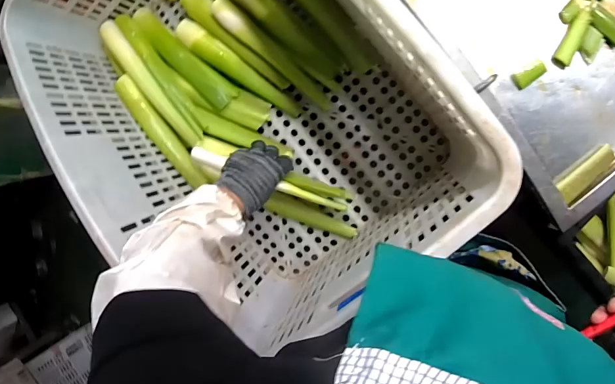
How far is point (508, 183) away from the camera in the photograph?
32.3 centimetres

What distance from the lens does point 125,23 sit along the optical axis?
2.095 ft

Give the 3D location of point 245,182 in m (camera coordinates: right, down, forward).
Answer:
(-0.085, -0.012, 0.548)

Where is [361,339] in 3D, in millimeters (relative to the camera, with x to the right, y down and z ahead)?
(28, 86, 222)

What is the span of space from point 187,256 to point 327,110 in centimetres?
35.7

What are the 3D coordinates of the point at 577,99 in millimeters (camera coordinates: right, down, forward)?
(293, -96, 362)

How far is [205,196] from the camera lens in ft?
1.604

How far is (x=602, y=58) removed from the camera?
0.341 m

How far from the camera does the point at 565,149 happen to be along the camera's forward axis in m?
0.375

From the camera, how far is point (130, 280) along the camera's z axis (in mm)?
314

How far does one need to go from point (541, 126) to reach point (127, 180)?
20.82 inches

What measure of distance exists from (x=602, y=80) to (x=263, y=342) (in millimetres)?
520

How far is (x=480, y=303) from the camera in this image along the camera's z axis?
234 mm

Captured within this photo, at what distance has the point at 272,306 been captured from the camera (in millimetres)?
607

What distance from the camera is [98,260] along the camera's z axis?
16.78 inches
